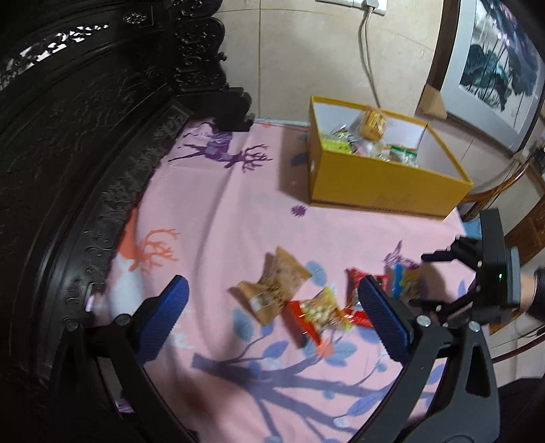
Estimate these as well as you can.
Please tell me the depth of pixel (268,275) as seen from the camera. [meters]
That's 0.261 meters.
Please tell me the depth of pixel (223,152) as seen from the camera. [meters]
That's 0.456 meters.
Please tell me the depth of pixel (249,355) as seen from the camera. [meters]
That's 0.222 meters.
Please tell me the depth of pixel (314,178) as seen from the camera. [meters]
That's 0.328 meters.
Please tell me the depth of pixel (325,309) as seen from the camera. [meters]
That's 0.241 meters.
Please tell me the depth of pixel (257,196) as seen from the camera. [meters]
That's 0.379 meters.
